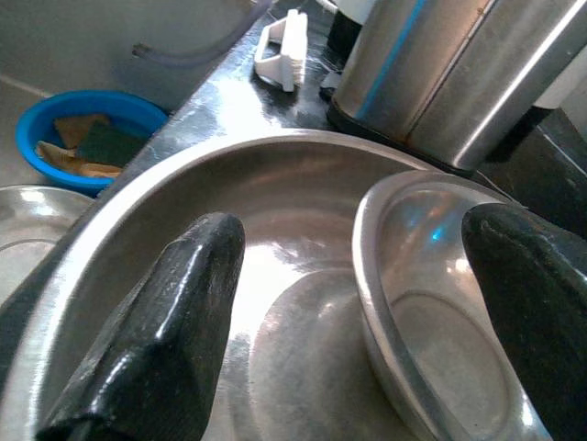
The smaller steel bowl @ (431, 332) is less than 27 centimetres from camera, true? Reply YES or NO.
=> YES
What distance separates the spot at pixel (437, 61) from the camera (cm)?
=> 18.6 centimetres
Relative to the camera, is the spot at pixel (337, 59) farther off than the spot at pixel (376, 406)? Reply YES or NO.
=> YES
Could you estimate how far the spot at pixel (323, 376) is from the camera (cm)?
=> 12.8 centimetres
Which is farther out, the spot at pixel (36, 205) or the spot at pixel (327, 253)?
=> the spot at pixel (36, 205)
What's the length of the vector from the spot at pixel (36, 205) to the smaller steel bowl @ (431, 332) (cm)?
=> 38.1 centimetres
